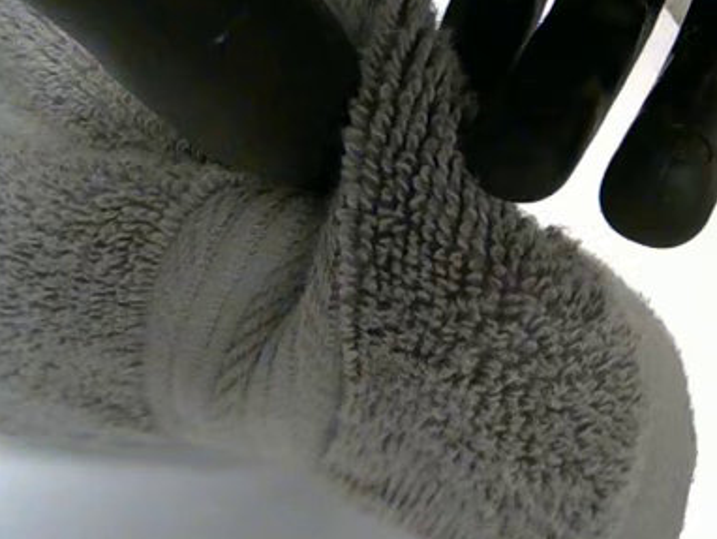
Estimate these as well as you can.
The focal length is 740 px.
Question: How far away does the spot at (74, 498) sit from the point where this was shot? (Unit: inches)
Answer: Approx. 9.7 in.

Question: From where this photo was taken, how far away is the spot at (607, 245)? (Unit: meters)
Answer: Approx. 0.459 m.

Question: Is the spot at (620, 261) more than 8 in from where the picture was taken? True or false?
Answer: True.

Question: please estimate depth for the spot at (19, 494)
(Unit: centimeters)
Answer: Approx. 23.9 cm.

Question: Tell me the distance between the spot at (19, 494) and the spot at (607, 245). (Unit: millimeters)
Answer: Approx. 353 mm.

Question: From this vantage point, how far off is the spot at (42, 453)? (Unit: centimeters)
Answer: Approx. 24.7 cm.

